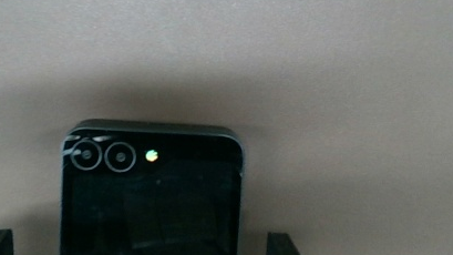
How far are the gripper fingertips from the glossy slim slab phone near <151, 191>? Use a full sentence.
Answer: The glossy slim slab phone near <151, 191> lies roughly 22 millimeters from the fingertips.
